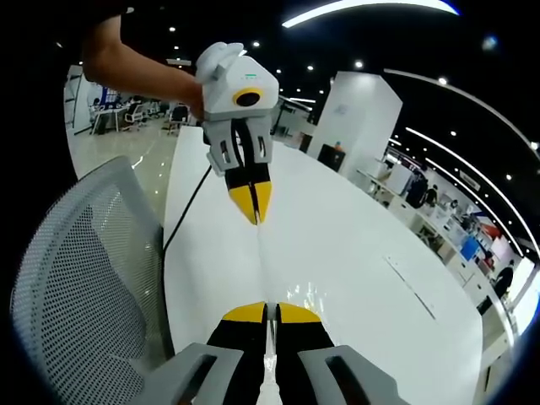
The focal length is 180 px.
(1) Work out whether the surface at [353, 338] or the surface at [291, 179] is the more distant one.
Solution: The surface at [291, 179]
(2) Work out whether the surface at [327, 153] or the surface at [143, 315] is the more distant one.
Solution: The surface at [327, 153]
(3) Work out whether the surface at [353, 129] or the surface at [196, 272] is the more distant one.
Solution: The surface at [353, 129]
